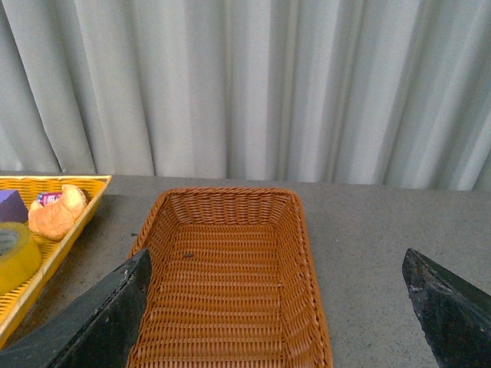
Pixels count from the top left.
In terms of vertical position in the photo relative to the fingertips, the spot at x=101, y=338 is further down.
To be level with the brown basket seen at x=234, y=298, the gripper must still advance 20.4 cm.
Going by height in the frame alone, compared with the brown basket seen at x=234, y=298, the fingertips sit higher.
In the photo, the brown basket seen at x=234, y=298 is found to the left of the gripper.
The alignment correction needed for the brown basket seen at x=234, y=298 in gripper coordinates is 2.4 cm left and 26.5 cm down.
